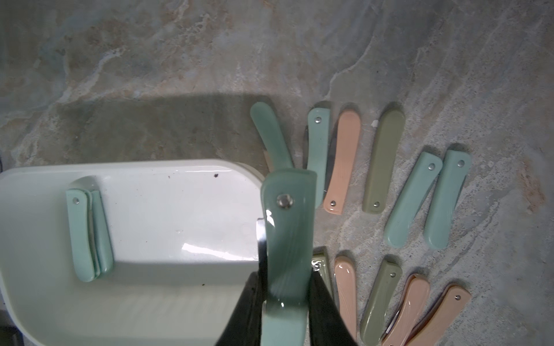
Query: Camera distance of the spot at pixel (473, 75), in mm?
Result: 189 millimeters
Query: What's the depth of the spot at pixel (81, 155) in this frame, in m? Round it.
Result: 0.21 meters
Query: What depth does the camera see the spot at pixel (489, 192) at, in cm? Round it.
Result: 21 centimeters
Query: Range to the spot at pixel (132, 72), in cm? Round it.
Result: 19 centimeters
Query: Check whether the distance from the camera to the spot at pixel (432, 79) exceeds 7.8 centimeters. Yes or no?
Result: Yes
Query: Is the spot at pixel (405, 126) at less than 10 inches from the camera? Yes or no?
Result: Yes
